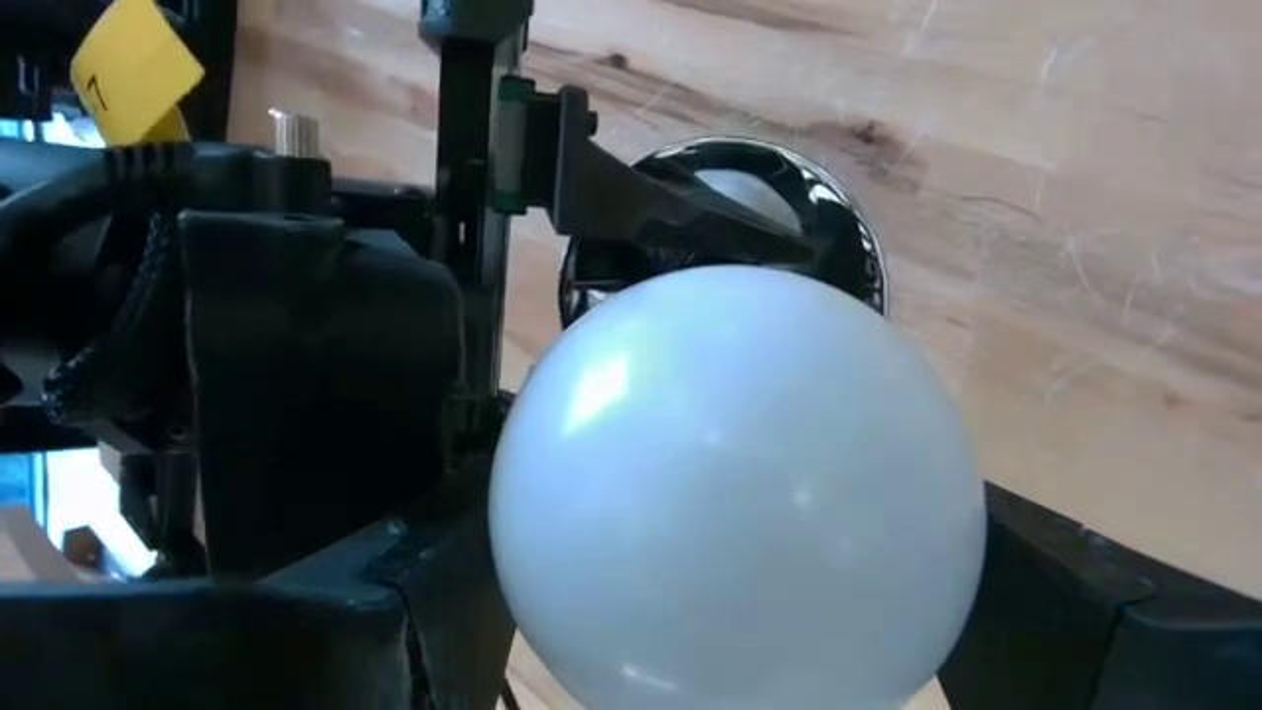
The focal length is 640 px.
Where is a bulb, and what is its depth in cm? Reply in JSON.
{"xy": [738, 509], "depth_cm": 6.7}
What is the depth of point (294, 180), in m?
0.078
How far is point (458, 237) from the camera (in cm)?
14.1
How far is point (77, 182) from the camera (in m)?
0.081
